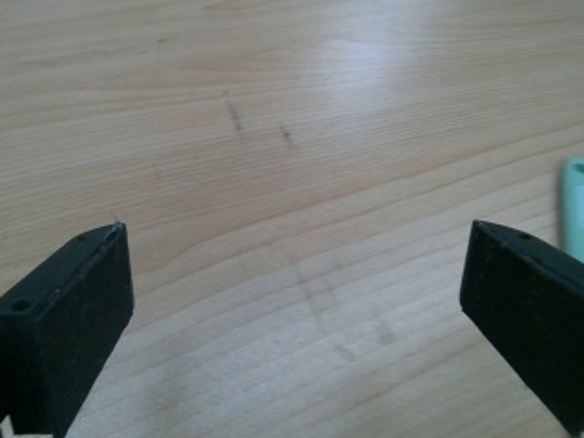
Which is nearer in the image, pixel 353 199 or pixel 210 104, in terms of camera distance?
pixel 353 199

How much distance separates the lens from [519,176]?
190 millimetres

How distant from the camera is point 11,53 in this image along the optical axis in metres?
0.201

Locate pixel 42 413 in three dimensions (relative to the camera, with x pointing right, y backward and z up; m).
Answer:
(-0.040, -0.060, -0.032)

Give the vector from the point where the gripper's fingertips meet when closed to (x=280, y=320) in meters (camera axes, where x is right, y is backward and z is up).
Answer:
(-0.003, -0.026, -0.028)

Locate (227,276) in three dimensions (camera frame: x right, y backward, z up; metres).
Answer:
(-0.024, -0.146, -0.021)

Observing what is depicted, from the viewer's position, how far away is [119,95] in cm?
19.1

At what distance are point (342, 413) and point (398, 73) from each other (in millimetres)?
176

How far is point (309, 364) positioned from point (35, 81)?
191mm

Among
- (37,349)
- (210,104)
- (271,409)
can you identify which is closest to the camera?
(37,349)

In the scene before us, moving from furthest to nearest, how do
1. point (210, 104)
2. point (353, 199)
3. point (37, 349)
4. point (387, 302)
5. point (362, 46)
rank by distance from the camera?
point (362, 46) → point (210, 104) → point (353, 199) → point (387, 302) → point (37, 349)

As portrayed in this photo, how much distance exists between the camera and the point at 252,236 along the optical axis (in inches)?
6.15

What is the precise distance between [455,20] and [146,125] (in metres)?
0.205

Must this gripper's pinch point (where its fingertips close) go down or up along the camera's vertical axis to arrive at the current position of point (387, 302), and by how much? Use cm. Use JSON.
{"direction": "down", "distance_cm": 2.3}

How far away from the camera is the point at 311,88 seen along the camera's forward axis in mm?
209

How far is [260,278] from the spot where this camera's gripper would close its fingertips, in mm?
38

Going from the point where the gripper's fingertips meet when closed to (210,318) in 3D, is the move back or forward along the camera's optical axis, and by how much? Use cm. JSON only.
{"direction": "forward", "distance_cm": 2.3}

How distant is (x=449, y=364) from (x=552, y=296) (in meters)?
0.073

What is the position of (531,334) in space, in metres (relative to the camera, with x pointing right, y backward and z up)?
(0.046, -0.081, -0.022)

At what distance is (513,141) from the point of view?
0.203m

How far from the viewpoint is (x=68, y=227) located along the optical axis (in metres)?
0.149

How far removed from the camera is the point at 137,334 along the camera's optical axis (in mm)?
131

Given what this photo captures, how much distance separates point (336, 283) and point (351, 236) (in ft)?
0.072

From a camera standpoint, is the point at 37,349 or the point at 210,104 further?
the point at 210,104

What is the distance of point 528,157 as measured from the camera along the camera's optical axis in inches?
7.77

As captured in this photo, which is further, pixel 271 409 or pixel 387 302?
pixel 387 302

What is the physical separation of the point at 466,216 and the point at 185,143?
12.7cm
